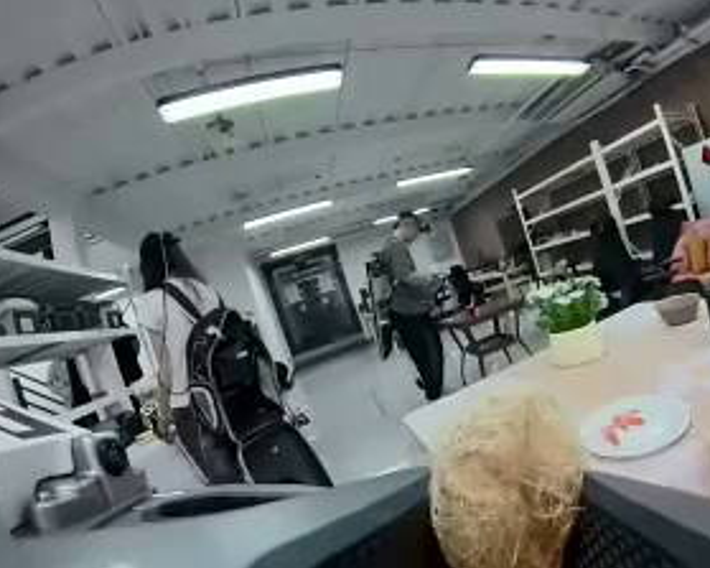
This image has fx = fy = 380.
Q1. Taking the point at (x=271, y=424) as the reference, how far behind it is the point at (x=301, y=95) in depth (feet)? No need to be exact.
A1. 6 feet

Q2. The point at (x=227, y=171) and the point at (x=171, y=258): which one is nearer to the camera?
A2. The point at (x=171, y=258)

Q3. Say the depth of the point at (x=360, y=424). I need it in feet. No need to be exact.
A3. 12 feet

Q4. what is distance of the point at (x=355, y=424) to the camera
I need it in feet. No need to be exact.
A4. 12 feet

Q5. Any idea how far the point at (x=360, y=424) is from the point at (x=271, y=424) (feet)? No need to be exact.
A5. 7 feet

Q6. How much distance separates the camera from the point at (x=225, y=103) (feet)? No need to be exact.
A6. 8 feet

